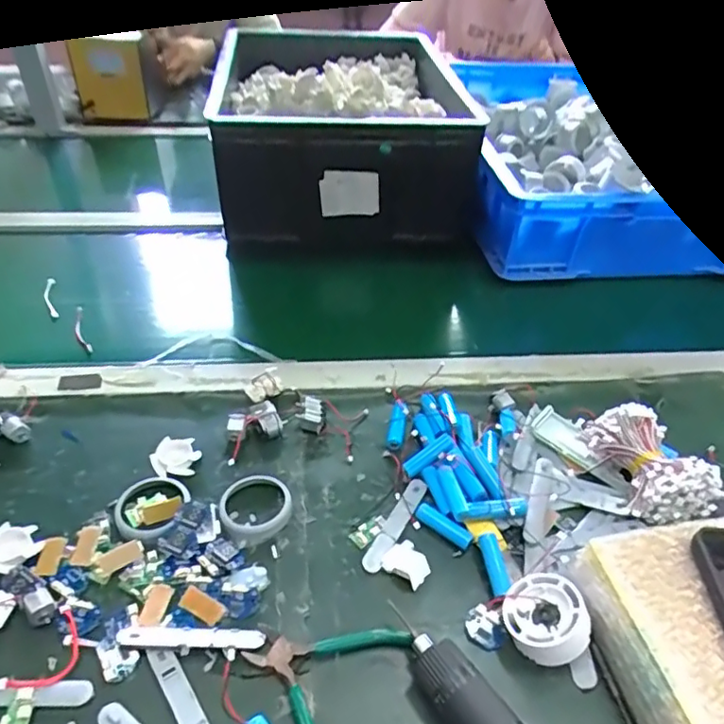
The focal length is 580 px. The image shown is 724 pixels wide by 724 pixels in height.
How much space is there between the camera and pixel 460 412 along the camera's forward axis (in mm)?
564

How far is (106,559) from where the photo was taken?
0.438 m

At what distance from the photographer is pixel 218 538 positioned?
0.453 metres

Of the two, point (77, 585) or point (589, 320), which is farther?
point (589, 320)

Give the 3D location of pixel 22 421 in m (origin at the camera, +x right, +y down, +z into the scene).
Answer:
(-0.309, 0.054, 0.531)

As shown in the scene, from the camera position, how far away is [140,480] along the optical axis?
1.620 ft

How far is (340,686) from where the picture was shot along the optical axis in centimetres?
38.6

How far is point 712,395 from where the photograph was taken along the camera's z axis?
1.974ft

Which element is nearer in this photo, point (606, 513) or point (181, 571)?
point (181, 571)

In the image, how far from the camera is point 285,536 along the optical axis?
465mm

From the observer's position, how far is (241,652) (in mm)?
389

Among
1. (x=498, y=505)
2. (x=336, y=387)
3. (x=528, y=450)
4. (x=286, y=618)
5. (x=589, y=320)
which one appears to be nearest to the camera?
(x=286, y=618)

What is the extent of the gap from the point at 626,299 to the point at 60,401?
2.263 ft

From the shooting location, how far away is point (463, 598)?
1.421 ft

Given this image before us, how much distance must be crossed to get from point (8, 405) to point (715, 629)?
593mm

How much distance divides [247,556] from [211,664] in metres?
0.080

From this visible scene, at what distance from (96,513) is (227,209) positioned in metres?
0.432

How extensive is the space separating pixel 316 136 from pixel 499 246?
27.2 centimetres

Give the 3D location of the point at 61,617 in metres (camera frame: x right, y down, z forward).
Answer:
(-0.206, 0.176, 0.402)

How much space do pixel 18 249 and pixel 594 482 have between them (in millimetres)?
778

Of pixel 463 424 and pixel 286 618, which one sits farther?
pixel 463 424

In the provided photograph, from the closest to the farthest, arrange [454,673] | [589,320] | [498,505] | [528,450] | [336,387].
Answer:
[454,673]
[498,505]
[528,450]
[336,387]
[589,320]

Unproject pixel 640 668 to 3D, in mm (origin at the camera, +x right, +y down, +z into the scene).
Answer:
(174, 191, 364)
